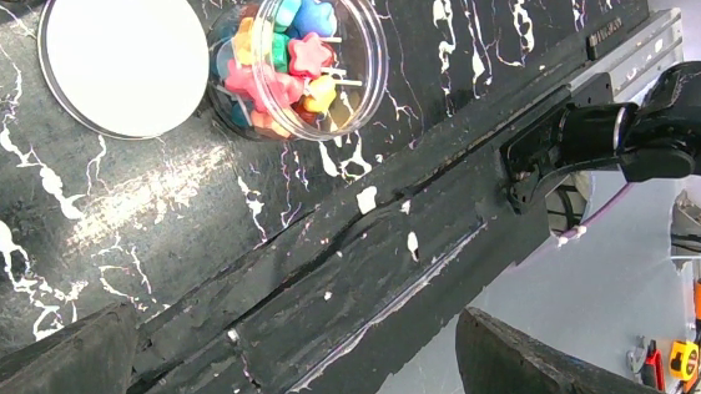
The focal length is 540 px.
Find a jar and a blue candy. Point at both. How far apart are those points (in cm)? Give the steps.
Jar: pixel (298, 56), depth ≈ 28.3 cm
Blue candy: pixel (313, 20), depth ≈ 28.6 cm
Difference across the image ≈ 2.2 cm
Depth difference = 28.6 - 28.3 = 0.3 cm
Distance = √(difference across the image² + depth difference²) = √(2.2² + 0.3²) = 2.2 cm
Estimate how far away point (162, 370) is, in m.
0.316
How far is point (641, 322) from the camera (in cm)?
71.9
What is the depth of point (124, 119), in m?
0.268
